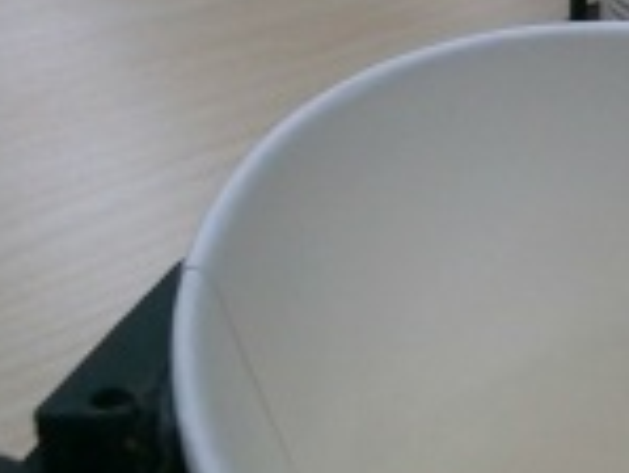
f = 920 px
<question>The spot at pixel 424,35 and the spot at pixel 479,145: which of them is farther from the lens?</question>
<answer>the spot at pixel 424,35</answer>
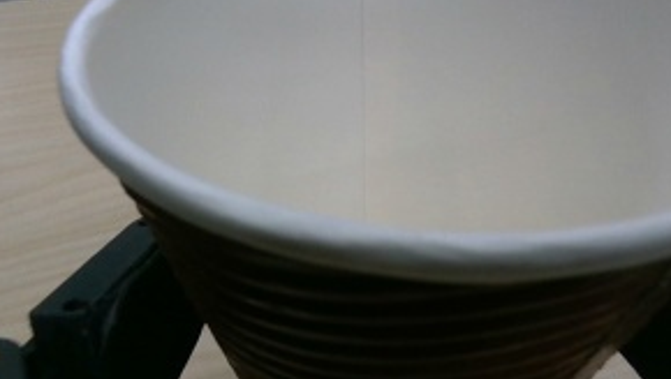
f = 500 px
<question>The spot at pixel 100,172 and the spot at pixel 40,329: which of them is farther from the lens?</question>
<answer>the spot at pixel 100,172</answer>
